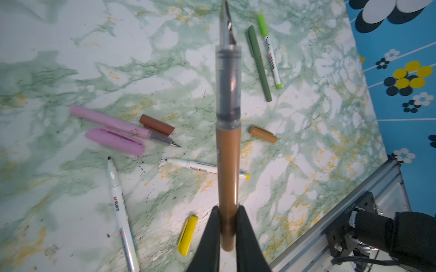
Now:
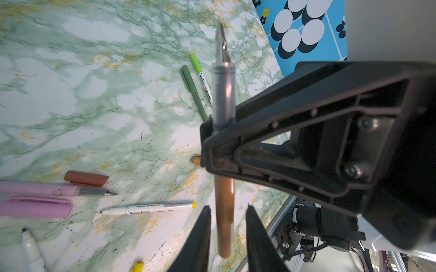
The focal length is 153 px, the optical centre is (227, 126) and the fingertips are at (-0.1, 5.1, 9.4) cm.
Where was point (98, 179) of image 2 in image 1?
[166, 128]
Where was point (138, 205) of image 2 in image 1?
[197, 162]
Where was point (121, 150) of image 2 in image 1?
[185, 105]
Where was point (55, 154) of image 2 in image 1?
[134, 97]
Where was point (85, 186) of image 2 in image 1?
[155, 132]
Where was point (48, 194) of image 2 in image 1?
[127, 131]
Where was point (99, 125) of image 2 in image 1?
[169, 77]
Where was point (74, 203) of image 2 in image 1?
[146, 145]
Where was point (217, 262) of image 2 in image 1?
[263, 240]
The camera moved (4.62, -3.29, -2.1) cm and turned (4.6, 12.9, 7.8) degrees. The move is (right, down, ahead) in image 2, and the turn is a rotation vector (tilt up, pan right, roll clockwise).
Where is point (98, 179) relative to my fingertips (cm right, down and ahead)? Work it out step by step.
Same point in image 1: (166, 128)
Lens distortion: small, but non-square pixels can throw off triangulation
Estimated depth: about 19.5 cm
Right of the camera: about -16.6 cm
Down from the camera: about 6.4 cm
Offset = (right, down, depth) - fingertips = (-16.6, 6.4, 19.5) - (-0.1, 5.1, 9.4) = (-16.5, 1.3, 10.1) cm
Would the fingertips close on that exact spot? no
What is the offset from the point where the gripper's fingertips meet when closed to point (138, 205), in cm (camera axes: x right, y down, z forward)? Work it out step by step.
Same point in image 1: (197, 162)
Lens distortion: small
Corrected for the turn = (197, 162) rotated by (-4.6, -12.9, -7.8) degrees = (165, 185)
Disparity in x = 165 - 138 = 27 px
Pixels from centre = 165 - 227 = -62 px
Depth = (focal length * move right - pixels from centre * move ahead) / disparity = (153 * 4.62 - (-62) * (-2.1)) / 27 = (706.86 - 130.2) / 27 = 576.66 / 27 = 21.4 cm
Right of the camera: about -12.5 cm
Down from the camera: about 10.5 cm
Offset = (right, down, depth) - fingertips = (-12.5, 10.5, 21.4) - (-0.1, 5.1, 9.4) = (-12.4, 5.4, 12.0) cm
Would the fingertips close on that exact spot? no
